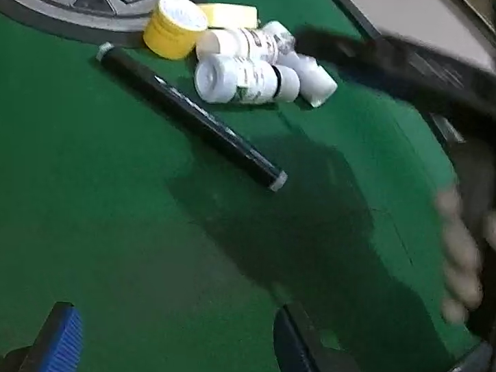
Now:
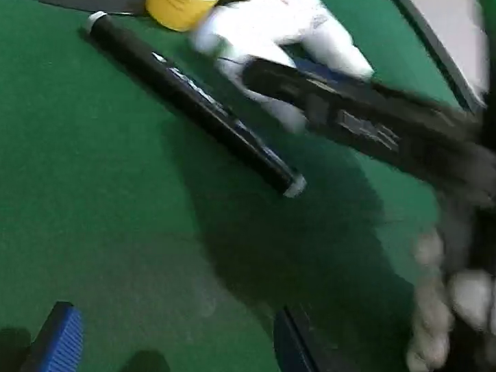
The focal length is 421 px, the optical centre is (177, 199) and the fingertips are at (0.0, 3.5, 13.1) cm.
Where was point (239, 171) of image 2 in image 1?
[232, 172]
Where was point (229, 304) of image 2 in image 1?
[235, 280]
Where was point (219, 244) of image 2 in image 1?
[223, 233]
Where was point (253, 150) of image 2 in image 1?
[242, 153]
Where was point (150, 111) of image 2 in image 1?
[157, 126]
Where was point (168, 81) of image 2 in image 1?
[170, 99]
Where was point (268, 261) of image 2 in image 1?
[264, 244]
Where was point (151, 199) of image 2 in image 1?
[164, 195]
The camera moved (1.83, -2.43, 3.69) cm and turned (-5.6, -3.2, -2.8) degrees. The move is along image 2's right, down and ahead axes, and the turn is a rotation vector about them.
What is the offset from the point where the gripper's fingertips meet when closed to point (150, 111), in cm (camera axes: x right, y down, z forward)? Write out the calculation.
In image 1: (157, 126)
Lens distortion: small
With the camera's turn undone = (157, 126) rotated by (5.6, 3.2, 2.8) degrees = (185, 82)
Disparity in x = 185 − 150 = 35 px
Pixels from centre = 185 − 177 = 8 px
Depth = (focal length × move right − pixels from centre × move ahead) / disparity = (421 × 1.83 − 8 × 3.69) / 35 = (770.43 − 29.52) / 35 = 740.91 / 35 = 21.2 cm
Right of the camera = (x − centre x) × depth / focal length = (150 − 177) × 21.2 / 421 = -1.4 cm
Down from the camera = (y − centre y) × depth / focal length = (111 − 199) × 21.2 / 421 = -4.4 cm
Offset = (right, down, depth) − fingertips = (-1.4, -4.4, 21.2) − (0.0, 3.5, 13.1) = (-1.4, -7.9, 8.1) cm
If I closed now, would that point be between the fingertips? no
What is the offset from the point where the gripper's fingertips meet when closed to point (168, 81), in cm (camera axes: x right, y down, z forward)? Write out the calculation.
In image 1: (170, 99)
Lens distortion: small
With the camera's turn undone = (170, 99) rotated by (5.6, 3.2, 2.8) degrees = (200, 55)
Disparity in x = 200 − 168 = 32 px
Pixels from centre = 200 − 177 = 23 px
Depth = (focal length × move right − pixels from centre × move ahead) / disparity = (421 × 1.83 − 23 × 3.69) / 32 = (770.43 − 84.87) / 32 = 685.56 / 32 = 21.4 cm
Right of the camera ≈ -0.4 cm
Down from the camera ≈ -6.2 cm
Offset = (right, down, depth) − fingertips = (-0.4, -6.2, 21.4) − (0.0, 3.5, 13.1) = (-0.4, -9.7, 8.3) cm
If I closed now, would that point be between the fingertips? no
